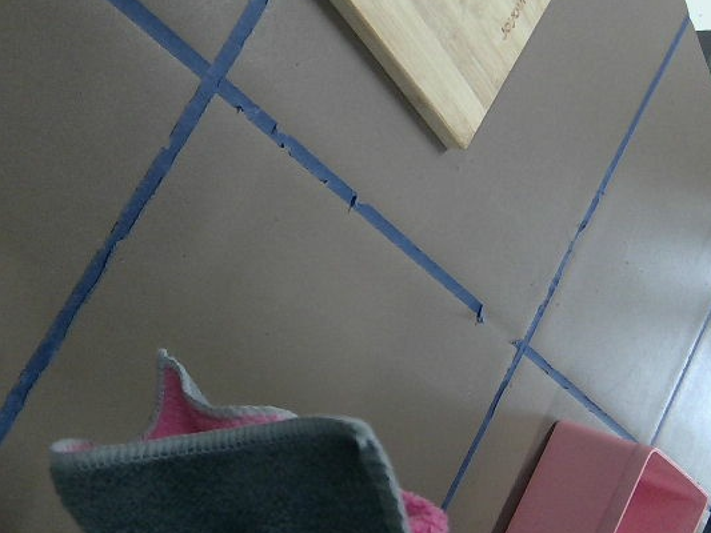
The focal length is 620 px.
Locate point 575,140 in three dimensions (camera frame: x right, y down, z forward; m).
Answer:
(0.202, -0.116, 0.580)

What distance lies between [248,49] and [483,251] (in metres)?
0.266

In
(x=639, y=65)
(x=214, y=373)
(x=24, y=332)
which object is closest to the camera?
(x=24, y=332)

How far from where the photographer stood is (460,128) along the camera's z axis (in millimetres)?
454

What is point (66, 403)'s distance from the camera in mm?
323

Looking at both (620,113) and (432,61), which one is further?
(620,113)

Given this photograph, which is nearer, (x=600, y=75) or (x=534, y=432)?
(x=600, y=75)

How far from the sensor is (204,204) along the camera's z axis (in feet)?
1.156

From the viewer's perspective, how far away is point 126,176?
0.320 metres

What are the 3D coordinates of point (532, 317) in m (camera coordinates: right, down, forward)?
(0.170, 0.049, 0.597)

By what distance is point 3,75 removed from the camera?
0.276m

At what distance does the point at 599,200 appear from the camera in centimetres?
63.2

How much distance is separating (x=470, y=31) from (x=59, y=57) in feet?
0.896

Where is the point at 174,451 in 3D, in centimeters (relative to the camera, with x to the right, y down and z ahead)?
(-4.7, 4.8, 15.9)

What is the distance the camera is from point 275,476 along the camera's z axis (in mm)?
154

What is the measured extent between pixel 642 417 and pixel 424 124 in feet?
1.905

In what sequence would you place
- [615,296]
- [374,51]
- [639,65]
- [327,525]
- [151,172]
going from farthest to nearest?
[615,296]
[639,65]
[374,51]
[151,172]
[327,525]

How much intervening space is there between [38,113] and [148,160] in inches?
2.24

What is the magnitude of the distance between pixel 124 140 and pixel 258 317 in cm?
13.5

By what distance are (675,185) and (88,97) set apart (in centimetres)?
66.6

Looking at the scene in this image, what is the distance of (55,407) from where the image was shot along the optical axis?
0.320 meters

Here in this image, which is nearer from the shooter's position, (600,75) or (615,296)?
(600,75)

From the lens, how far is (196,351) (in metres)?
0.368
